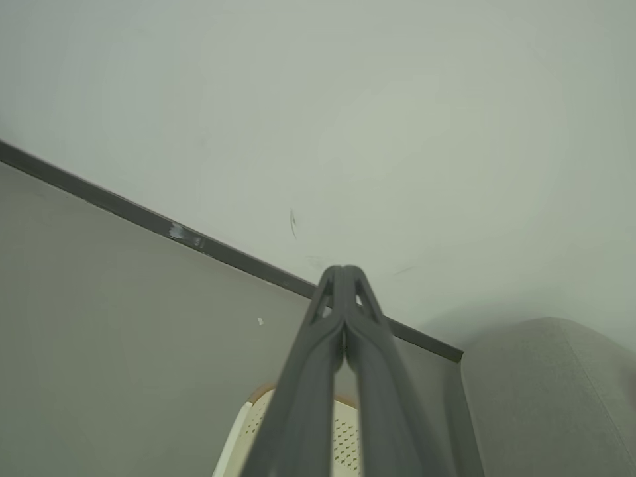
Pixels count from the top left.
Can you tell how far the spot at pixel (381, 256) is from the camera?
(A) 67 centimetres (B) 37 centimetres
A
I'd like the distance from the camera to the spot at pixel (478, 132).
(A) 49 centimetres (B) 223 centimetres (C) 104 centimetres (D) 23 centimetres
A
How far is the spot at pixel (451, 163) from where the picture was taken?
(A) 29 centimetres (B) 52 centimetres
B
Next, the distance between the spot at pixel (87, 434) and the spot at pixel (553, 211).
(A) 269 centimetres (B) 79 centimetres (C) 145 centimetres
B
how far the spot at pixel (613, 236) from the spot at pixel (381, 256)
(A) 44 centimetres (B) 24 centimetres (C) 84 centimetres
A
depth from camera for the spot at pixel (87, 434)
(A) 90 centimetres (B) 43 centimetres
B
